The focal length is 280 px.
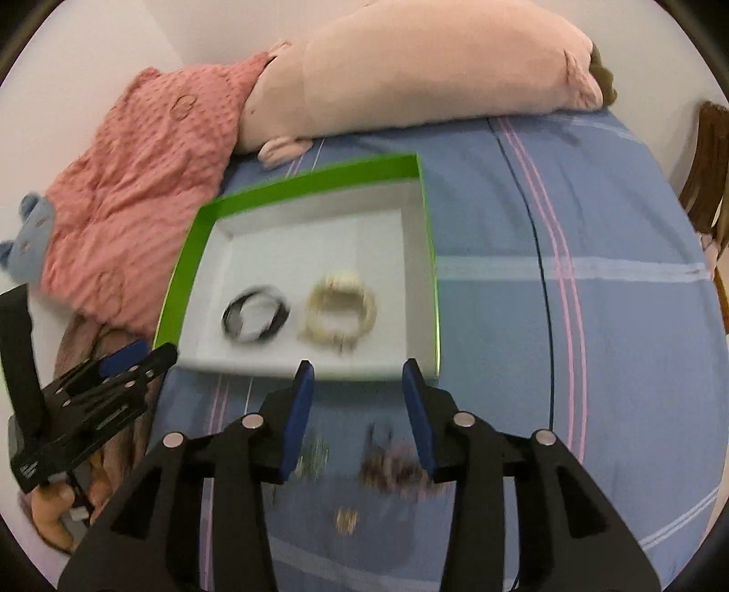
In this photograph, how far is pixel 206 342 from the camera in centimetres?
30.5

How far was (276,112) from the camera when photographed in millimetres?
370

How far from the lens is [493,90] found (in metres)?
0.277

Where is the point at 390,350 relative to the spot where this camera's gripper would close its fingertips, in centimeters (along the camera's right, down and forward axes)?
(2.5, 1.1, 11.5)

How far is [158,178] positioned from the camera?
320mm

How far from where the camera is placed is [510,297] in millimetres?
235

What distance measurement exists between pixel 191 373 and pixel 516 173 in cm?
48.0

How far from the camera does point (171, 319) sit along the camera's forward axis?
262 millimetres

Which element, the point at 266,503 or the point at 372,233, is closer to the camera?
the point at 266,503

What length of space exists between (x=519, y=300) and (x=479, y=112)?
296 mm

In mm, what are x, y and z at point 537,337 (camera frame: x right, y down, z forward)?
(158, 36, 212)

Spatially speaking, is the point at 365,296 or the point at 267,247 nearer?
the point at 365,296

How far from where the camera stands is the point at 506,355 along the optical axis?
0.215m

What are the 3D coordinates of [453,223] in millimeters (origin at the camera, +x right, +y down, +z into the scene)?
(100, -80, 285)

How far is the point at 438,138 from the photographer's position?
35.4 cm

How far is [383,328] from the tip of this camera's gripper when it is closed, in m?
0.128

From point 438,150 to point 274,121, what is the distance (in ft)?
0.871

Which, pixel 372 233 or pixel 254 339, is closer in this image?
pixel 254 339

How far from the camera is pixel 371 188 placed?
28.8cm

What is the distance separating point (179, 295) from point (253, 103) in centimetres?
34.9

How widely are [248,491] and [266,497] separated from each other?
0.751ft

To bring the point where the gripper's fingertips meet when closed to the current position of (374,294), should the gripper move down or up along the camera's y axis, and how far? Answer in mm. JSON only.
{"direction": "up", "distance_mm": 39}

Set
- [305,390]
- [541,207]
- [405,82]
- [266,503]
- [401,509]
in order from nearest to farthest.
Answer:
[305,390] < [401,509] < [266,503] < [541,207] < [405,82]

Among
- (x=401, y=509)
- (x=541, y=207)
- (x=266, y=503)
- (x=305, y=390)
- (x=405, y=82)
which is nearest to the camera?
(x=305, y=390)

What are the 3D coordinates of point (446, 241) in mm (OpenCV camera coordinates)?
(90, -58, 278)

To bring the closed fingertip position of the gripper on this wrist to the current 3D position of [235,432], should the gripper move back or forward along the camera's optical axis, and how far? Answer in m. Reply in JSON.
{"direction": "back", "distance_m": 0.059}

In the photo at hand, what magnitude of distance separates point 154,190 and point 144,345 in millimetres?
267
